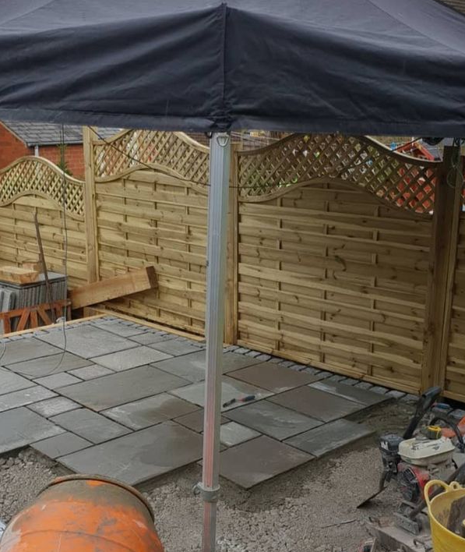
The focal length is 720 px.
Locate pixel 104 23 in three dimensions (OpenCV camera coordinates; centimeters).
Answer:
(-47, -93, 272)

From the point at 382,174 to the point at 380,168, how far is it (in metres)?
0.05

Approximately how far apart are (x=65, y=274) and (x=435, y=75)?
6203mm

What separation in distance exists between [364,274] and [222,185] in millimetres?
3761

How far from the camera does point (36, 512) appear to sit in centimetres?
247

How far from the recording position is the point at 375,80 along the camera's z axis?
2.74 m

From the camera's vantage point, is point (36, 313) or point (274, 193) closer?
point (274, 193)

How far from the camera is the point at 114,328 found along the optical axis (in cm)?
768

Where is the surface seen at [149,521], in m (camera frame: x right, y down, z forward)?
(-0.32, 0.93, 2.65)

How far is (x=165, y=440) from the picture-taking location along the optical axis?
16.1ft

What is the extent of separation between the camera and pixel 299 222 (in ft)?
20.9

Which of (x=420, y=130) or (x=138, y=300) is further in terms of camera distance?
(x=138, y=300)

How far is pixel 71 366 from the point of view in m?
6.39

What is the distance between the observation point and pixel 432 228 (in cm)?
552

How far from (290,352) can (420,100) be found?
4.06 m

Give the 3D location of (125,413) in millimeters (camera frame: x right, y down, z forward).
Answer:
(-809, 1041, 5350)

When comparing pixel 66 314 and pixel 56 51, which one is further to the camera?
pixel 66 314

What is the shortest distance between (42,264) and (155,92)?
236 inches

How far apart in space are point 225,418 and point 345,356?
1.49m

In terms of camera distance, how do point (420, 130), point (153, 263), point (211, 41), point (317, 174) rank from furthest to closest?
point (153, 263), point (317, 174), point (420, 130), point (211, 41)

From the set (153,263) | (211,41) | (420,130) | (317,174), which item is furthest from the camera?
(153,263)

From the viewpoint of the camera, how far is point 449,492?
9.65 feet

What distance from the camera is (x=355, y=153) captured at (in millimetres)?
6042
